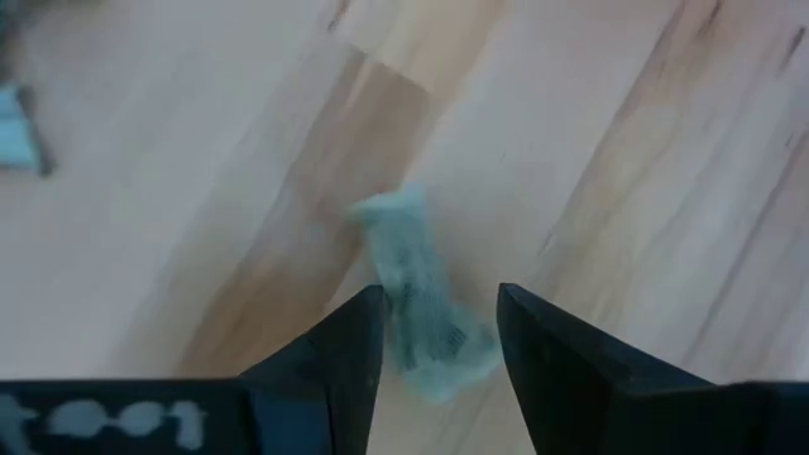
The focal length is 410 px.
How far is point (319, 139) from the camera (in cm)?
11.2
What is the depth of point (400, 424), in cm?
11.3
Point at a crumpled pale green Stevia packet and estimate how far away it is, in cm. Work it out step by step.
Pixel: (417, 310)
Edges: (366, 198), (465, 385)
Apparent size = √((465 - 366)² + (385 - 198)²) = 212 px
Physical size ≈ 5.9 cm
Depth = focal length · physical size / apparent size = 410 · 5.9 / 212 = 11.4 cm
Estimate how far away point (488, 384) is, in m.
0.115
